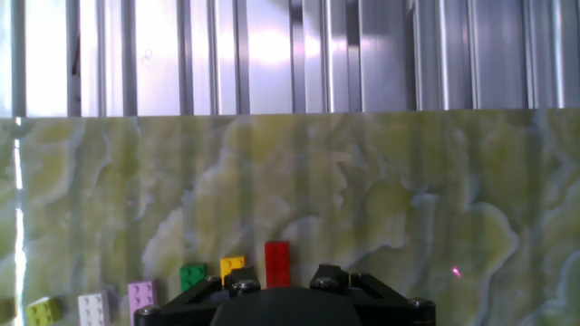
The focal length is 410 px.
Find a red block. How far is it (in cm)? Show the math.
Location: (276, 250)
Opposite edges: (265, 265), (289, 263)
Span in the image = sqrt((289 - 265)^2 + (265 - 263)^2) = 24 px
Actual span ≈ 1.6 cm
Distance = focal length * actual span / span in the image = 410 * 1.6 / 24 = 27.3 cm
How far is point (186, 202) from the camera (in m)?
0.287
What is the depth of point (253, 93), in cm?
29.0
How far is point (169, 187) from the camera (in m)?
0.287
